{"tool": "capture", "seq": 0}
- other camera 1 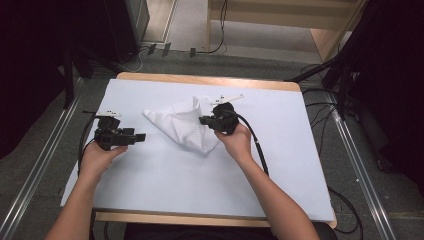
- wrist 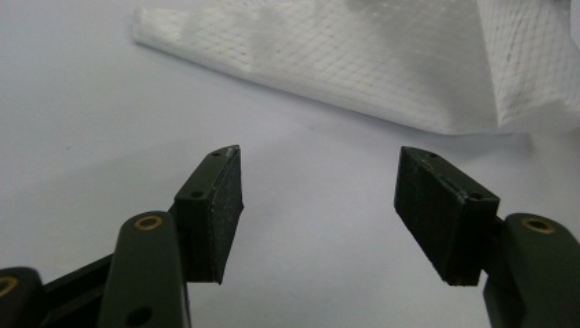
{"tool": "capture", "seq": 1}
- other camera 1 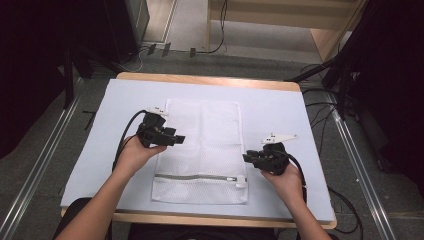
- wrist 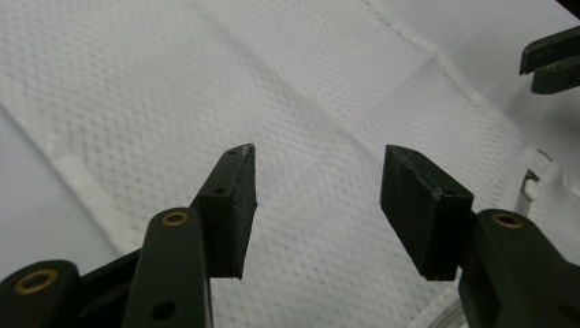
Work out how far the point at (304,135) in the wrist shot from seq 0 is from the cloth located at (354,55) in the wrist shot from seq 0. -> 8.2 centimeters.
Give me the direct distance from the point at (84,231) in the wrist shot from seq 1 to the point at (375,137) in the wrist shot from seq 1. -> 18.6 centimeters.
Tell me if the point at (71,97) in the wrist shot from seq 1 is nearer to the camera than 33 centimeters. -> Yes.
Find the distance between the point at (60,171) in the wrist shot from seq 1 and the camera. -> 15.5 centimeters.
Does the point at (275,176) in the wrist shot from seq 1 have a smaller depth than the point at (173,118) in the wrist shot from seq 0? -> No.
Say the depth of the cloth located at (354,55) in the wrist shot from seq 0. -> 21.3 centimeters.
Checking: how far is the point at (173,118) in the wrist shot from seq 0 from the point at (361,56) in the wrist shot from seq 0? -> 13.8 centimeters.
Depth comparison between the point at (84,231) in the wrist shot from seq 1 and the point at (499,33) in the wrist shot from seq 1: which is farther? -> The point at (499,33) in the wrist shot from seq 1.
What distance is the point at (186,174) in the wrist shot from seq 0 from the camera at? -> 14.6 centimeters.
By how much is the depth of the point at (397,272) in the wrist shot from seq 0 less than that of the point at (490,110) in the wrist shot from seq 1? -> 11.0 centimeters.
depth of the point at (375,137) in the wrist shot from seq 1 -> 21.5 centimeters.
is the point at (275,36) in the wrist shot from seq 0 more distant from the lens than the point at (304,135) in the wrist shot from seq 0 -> Yes.
